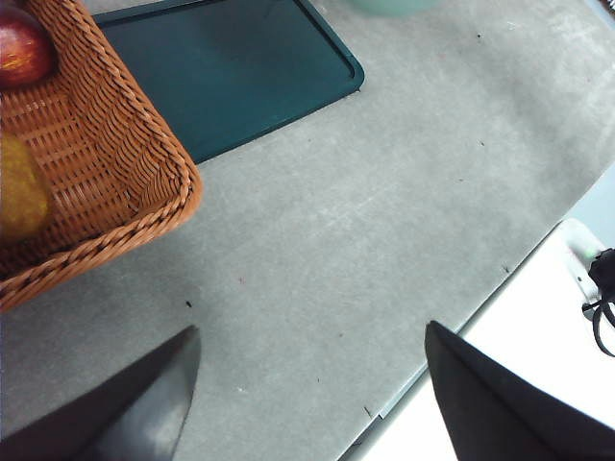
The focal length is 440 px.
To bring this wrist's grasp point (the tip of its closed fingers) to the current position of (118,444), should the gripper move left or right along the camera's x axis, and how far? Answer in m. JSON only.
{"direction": "left", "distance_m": 0.037}

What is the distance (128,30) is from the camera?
395 mm

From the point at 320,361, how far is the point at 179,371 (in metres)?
0.248

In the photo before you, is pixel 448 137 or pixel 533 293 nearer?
pixel 533 293

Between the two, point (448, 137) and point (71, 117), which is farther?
point (448, 137)

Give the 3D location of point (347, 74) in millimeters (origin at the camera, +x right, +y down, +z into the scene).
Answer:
(36, -173, 482)

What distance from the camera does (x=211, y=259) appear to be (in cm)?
34.0

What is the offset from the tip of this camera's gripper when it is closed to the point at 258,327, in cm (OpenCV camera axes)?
(-4.4, 4.4, 21.0)

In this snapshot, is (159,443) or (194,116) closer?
(159,443)

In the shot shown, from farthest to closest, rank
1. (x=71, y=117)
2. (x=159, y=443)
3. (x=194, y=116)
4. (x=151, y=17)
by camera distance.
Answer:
(x=151, y=17) → (x=194, y=116) → (x=71, y=117) → (x=159, y=443)

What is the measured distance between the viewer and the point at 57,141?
322 millimetres

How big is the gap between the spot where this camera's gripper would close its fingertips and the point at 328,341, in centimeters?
23.4

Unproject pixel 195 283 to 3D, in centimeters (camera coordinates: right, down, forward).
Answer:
(-9.0, 4.0, 32.8)

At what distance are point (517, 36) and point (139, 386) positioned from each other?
0.747 m

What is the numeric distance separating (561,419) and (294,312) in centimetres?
28.2

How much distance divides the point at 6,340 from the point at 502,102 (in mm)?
585

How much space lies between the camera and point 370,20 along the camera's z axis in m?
0.543

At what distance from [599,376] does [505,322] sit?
0.389ft

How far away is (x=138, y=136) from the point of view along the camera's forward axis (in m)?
0.304

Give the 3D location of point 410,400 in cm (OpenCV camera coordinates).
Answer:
(7.8, 13.8, 35.5)

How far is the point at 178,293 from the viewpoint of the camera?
0.321 m

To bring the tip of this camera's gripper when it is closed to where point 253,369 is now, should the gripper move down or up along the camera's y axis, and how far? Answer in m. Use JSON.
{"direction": "down", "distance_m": 0.071}

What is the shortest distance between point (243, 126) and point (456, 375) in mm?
340

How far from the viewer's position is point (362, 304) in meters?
0.374

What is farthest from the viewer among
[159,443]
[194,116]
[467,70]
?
[467,70]

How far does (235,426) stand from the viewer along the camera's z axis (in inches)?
11.78

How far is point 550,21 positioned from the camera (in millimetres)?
728
